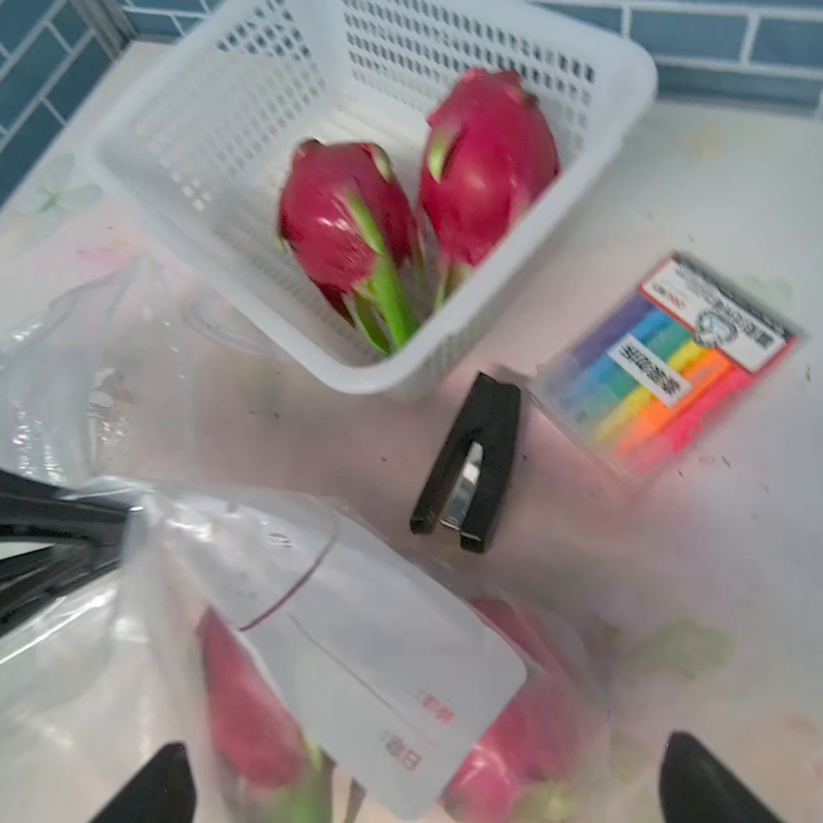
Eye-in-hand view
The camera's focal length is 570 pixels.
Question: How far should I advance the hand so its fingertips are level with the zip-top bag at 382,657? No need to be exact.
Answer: 8 cm

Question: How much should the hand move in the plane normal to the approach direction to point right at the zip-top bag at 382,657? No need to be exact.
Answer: 1 cm left, 6 cm down

